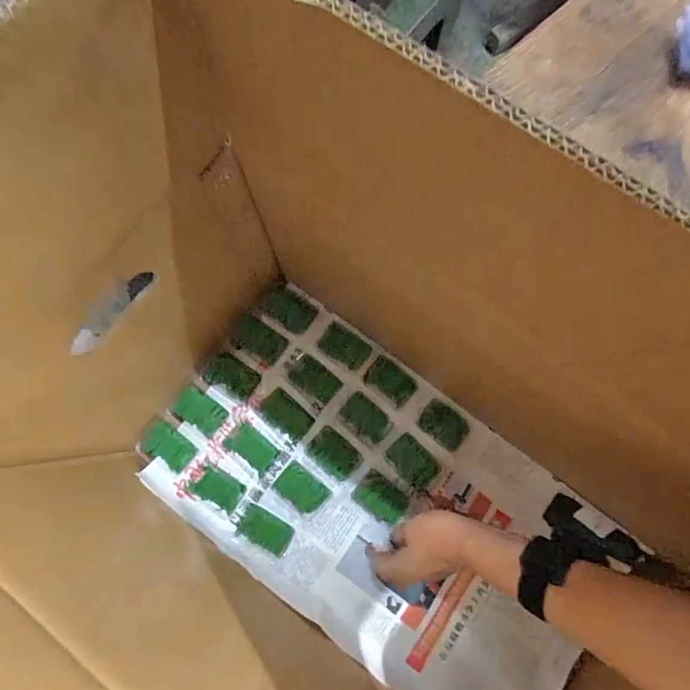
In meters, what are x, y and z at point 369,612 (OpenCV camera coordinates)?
(0.029, 0.315, 0.529)

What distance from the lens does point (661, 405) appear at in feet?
1.928

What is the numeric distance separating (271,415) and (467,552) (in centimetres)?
28.0

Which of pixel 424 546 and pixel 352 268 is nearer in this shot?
pixel 424 546

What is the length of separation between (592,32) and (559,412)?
0.466 metres

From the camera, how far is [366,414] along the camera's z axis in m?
0.570

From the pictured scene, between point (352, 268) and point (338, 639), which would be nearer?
point (338, 639)

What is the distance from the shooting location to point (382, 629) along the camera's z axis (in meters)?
0.524

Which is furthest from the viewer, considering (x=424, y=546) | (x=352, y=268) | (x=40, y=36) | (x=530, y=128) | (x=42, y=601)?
(x=352, y=268)

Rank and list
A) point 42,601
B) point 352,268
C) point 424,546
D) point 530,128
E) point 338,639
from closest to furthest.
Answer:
point 530,128
point 42,601
point 424,546
point 338,639
point 352,268

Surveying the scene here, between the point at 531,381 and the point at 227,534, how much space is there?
18.25 inches

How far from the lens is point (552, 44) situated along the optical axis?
0.486 meters

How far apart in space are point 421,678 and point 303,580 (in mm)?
170

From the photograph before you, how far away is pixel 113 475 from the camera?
1.613 ft

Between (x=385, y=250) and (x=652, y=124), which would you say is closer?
(x=652, y=124)

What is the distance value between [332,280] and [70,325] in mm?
352

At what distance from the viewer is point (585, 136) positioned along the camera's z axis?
472 mm

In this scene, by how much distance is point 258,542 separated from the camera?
0.542 metres

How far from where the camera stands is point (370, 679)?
0.476 metres

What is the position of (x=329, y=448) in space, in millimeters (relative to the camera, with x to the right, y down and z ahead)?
(-20, 129, 562)

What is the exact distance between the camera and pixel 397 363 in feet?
1.910

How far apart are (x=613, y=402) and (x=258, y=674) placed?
1.766ft

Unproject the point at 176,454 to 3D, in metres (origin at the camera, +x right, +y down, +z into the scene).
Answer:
(-0.210, 0.136, 0.557)
